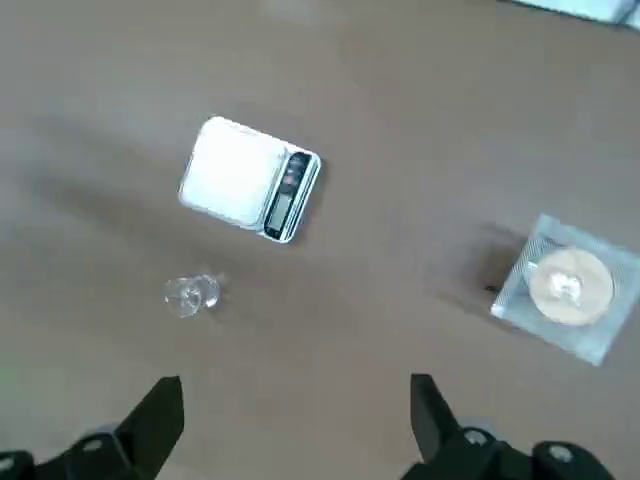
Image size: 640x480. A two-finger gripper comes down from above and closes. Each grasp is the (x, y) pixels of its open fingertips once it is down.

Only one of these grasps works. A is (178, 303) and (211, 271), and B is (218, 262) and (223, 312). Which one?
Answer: A

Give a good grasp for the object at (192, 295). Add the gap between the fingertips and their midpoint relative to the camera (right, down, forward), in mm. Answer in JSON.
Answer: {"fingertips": [[191, 271], [201, 317]], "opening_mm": 78, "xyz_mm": [-207, 88, 642]}

